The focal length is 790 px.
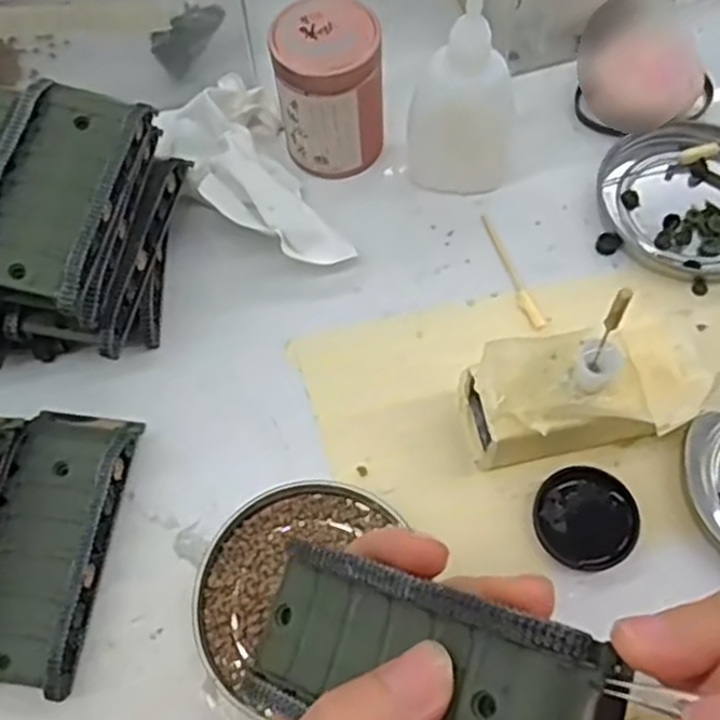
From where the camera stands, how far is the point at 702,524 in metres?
0.281

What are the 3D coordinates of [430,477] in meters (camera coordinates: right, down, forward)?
(0.026, 0.044, 0.295)

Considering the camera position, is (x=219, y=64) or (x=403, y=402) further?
(x=219, y=64)

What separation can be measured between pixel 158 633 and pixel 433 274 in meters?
0.175

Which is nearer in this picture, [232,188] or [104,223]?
[104,223]

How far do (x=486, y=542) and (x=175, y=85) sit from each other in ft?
0.854

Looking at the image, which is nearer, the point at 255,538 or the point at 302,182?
the point at 255,538

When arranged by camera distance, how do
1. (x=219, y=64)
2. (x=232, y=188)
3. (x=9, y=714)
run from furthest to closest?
(x=219, y=64)
(x=232, y=188)
(x=9, y=714)

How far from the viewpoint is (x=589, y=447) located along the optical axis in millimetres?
295

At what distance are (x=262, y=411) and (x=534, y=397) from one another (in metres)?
0.106

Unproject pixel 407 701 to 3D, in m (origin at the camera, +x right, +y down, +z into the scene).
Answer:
(0.010, 0.075, 0.175)

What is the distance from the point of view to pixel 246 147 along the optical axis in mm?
339

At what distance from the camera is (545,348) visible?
278mm

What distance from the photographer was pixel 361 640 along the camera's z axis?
0.201 metres

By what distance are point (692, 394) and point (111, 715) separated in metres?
0.221

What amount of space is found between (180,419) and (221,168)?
0.352 feet

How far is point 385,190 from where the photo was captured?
1.150 feet

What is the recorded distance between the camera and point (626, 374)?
0.274 m

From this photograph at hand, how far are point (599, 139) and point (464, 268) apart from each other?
0.093m

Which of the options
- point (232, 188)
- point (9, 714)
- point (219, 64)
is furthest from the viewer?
point (219, 64)

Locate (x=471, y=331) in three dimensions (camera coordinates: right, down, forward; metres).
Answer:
(0.045, -0.011, 0.317)

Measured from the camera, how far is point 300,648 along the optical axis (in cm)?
21.3

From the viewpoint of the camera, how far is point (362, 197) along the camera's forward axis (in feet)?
1.143
